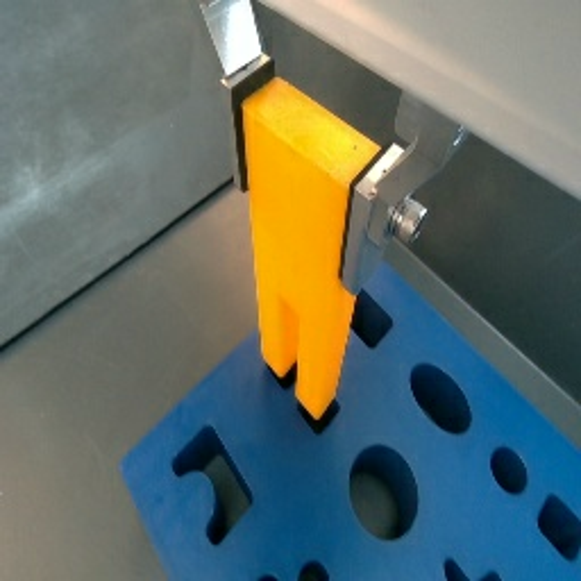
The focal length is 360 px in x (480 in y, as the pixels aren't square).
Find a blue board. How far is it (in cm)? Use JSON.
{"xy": [482, 484], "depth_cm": 21.9}
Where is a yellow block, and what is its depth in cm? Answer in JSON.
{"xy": [302, 160], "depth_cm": 11.7}
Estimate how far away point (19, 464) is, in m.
0.27
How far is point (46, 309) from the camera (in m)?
0.33
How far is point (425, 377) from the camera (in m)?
0.27
